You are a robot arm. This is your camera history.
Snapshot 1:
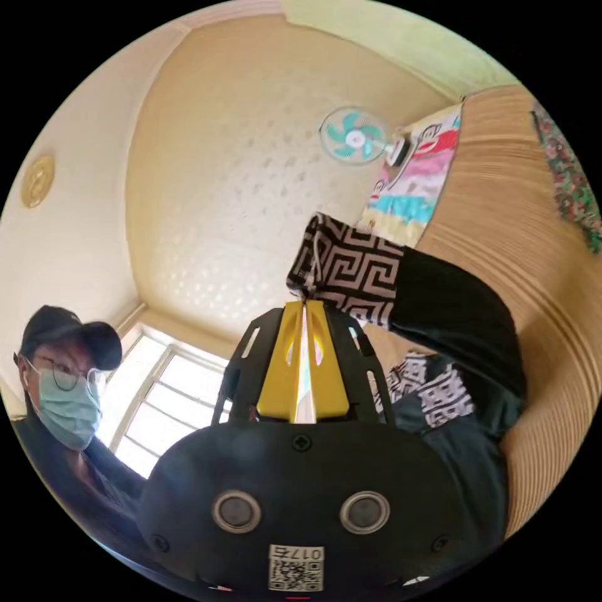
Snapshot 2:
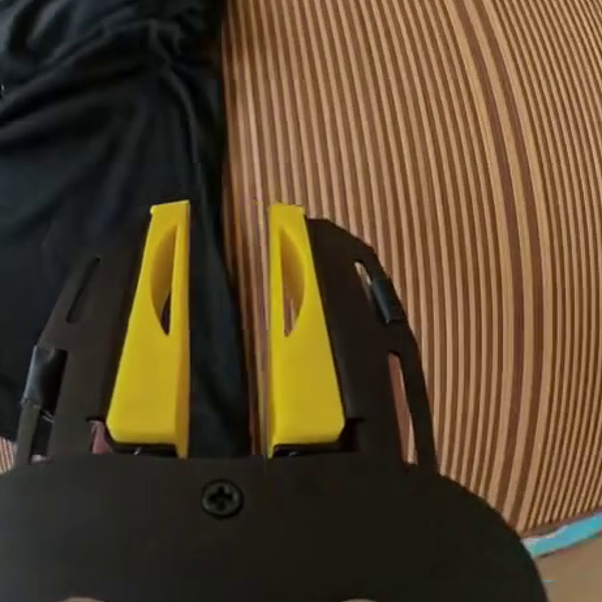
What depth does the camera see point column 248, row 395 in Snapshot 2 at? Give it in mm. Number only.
270
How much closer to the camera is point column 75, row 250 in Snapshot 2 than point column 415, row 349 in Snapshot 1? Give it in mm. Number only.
170
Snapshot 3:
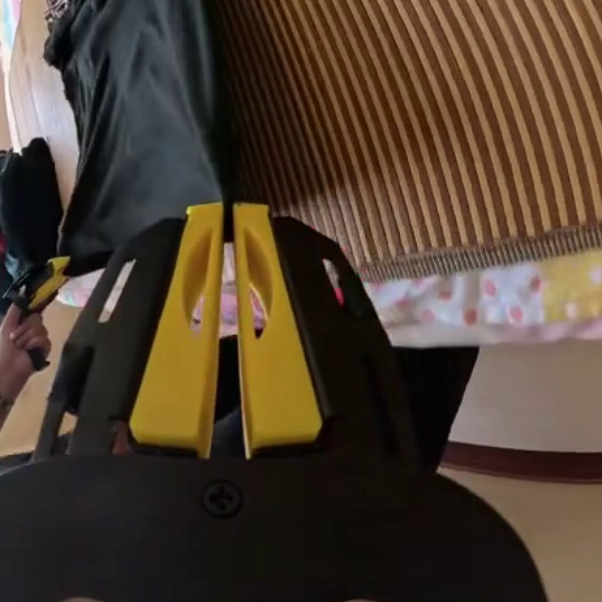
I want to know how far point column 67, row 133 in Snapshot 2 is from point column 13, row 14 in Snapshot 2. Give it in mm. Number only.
147
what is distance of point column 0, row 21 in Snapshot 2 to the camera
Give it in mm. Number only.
201
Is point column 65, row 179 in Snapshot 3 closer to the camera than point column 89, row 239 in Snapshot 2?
Nope.
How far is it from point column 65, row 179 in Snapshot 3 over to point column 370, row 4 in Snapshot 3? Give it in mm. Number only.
807
